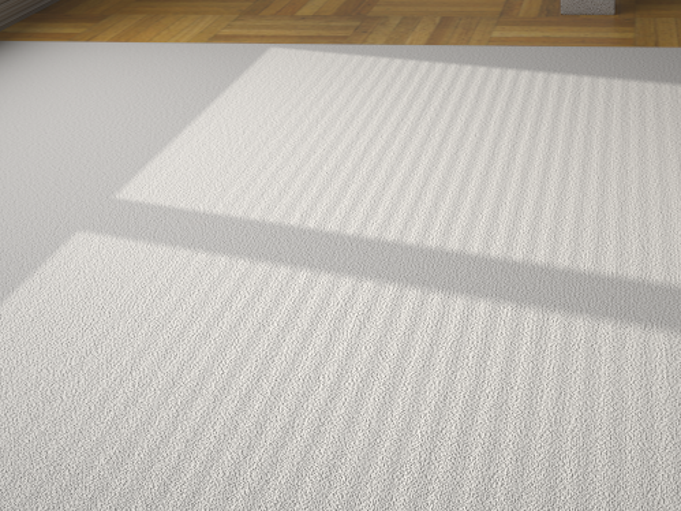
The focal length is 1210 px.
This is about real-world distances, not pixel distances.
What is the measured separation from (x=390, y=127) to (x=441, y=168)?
35 cm

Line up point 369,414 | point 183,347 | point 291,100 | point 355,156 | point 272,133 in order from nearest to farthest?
point 369,414 < point 183,347 < point 355,156 < point 272,133 < point 291,100

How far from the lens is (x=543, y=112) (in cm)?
333

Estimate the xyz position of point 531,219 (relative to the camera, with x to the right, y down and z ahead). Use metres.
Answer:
(0.43, -0.08, 2.68)

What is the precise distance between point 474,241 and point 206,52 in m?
1.81

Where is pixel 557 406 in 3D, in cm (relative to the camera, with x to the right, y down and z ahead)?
(36, 25, 200)

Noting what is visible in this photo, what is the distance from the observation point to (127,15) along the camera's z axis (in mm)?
4660

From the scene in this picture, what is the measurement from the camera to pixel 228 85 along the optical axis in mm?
3749

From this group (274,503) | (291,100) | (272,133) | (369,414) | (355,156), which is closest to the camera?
(274,503)

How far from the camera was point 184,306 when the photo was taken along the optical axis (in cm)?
242

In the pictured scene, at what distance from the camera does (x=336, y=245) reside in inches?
103

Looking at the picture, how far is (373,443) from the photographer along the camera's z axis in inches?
76.7

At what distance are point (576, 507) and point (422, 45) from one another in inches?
99.2

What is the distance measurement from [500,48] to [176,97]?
1.08m

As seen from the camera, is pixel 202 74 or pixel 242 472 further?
pixel 202 74

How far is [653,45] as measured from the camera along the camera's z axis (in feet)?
12.8

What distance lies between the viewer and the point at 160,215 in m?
2.85

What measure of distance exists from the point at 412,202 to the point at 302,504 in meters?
1.12

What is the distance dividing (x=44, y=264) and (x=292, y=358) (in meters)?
0.71

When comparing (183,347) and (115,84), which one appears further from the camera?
(115,84)

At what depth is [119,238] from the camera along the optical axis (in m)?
2.74

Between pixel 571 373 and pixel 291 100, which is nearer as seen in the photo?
pixel 571 373

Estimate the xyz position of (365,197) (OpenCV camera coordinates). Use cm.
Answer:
(6, -14, 286)
